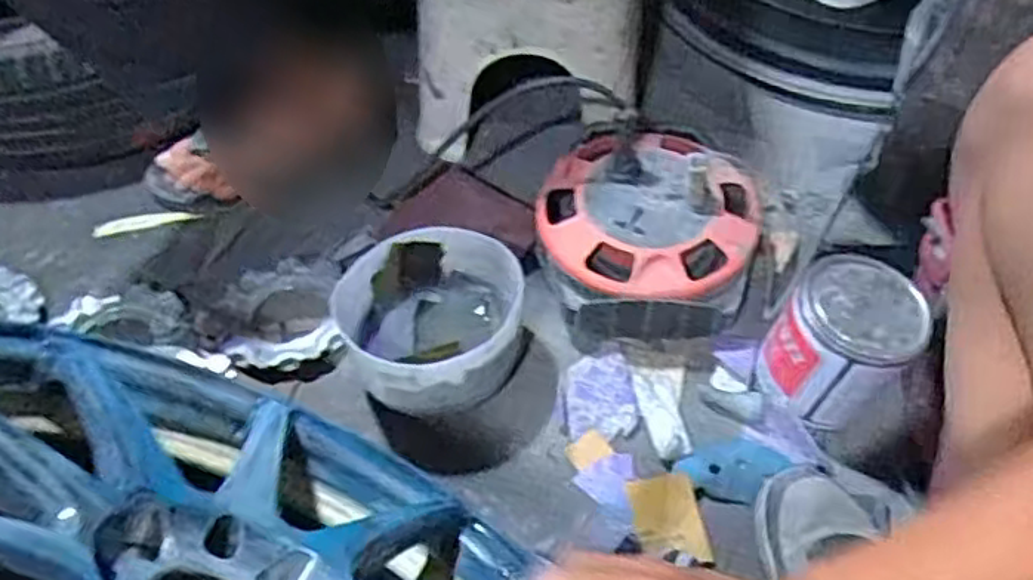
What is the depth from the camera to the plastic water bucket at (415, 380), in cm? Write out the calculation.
Edge pixels: (330, 315), (523, 315)
Actual size parallel to the image plane ~ 17.1 cm
Apparent size = 523 - 330 = 193 px
Focal length ~ 870 px
Depth = focal length * actual size / apparent size = 870 * 17.1 / 193 = 77.1 cm
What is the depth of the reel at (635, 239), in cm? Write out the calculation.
Edge pixels: (534, 228), (763, 228)
Actual size parallel to the image plane ~ 21.8 cm
Apparent size = 763 - 534 = 229 px
Depth = focal length * actual size / apparent size = 870 * 21.8 / 229 = 82.8 cm
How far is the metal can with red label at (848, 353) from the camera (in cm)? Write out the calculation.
Edge pixels: (897, 270), (780, 403)
Actual size parallel to the image plane ~ 14.9 cm
Apparent size = sqrt((897 - 780)**2 + (403 - 270)**2) = 177 px
Depth = focal length * actual size / apparent size = 870 * 14.9 / 177 = 73.2 cm
